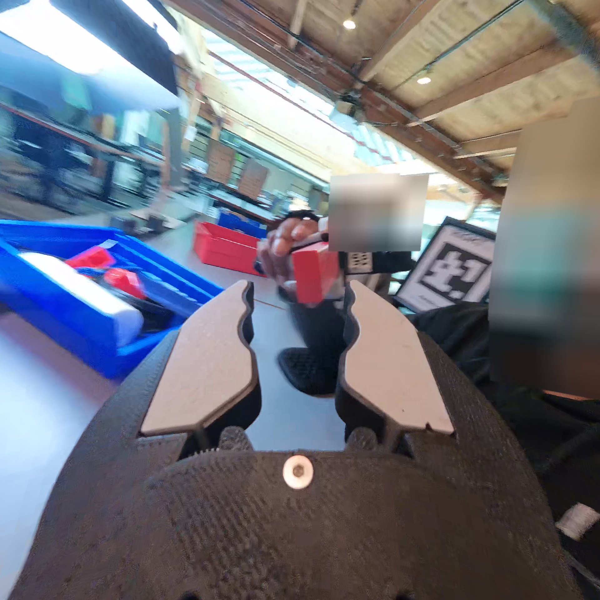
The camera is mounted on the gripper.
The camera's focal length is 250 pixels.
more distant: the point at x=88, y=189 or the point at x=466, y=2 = The point at x=88, y=189.
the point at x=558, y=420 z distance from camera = 0.3 meters.
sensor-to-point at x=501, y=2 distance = 2.4 meters.
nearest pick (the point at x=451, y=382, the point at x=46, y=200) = The point at x=451, y=382.
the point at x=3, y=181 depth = 2.6 meters.
